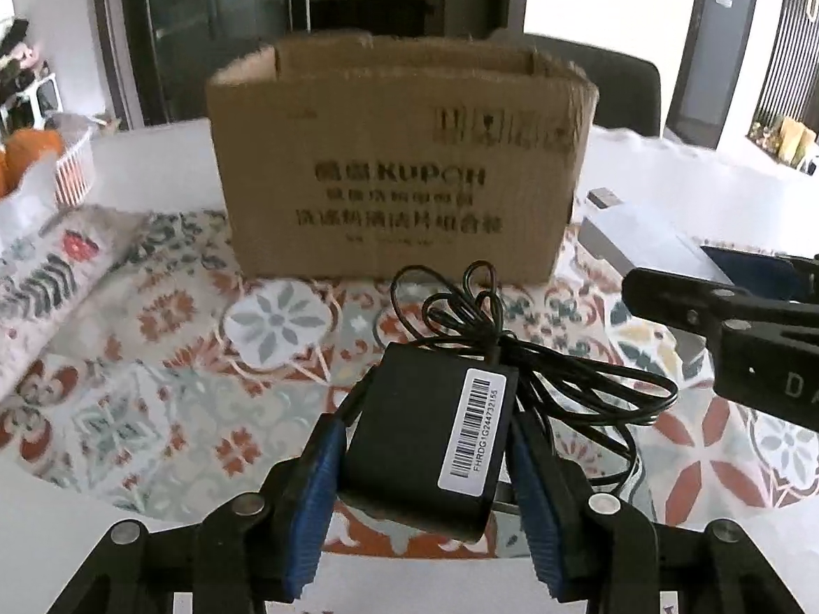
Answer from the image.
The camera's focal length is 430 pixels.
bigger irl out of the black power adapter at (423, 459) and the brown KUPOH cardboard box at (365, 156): the brown KUPOH cardboard box
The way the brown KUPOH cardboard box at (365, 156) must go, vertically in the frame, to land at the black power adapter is down.
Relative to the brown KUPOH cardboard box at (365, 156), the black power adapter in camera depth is closer.
